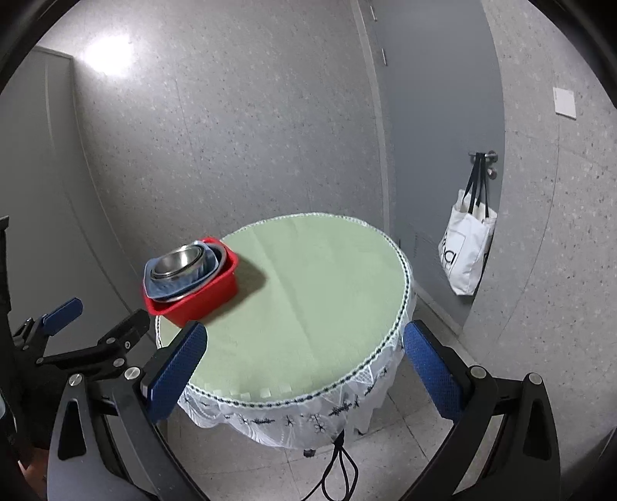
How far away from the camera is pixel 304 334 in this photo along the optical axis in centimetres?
32.9

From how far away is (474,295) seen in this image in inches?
38.31

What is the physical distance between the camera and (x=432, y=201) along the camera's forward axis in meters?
1.161

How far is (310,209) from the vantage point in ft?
4.707

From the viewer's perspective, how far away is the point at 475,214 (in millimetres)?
802

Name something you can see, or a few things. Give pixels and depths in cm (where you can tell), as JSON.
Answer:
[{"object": "round table", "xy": [308, 293], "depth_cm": 40.1}, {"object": "white lace skirt", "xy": [292, 412]}, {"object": "red plastic basin", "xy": [208, 299], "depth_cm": 38.9}, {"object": "black cable", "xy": [339, 469]}, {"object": "blue squarish plate", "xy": [152, 283], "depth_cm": 38.1}, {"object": "white tote bag", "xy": [464, 251], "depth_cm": 79.0}]

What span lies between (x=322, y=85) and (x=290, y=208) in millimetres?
765

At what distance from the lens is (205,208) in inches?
48.97

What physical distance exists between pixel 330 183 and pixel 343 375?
1.282 m

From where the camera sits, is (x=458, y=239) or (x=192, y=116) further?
(x=192, y=116)

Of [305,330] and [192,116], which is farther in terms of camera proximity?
[192,116]

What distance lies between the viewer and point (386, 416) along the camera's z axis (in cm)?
87.4

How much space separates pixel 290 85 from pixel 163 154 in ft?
2.554

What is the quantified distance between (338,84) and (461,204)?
37.12 inches

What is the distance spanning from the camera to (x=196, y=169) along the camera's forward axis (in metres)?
1.129

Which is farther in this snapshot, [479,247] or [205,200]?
[205,200]

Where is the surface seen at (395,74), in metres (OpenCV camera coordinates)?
(0.536, -1.055, 1.002)

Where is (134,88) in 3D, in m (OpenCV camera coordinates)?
(-0.896, -0.892, 0.783)
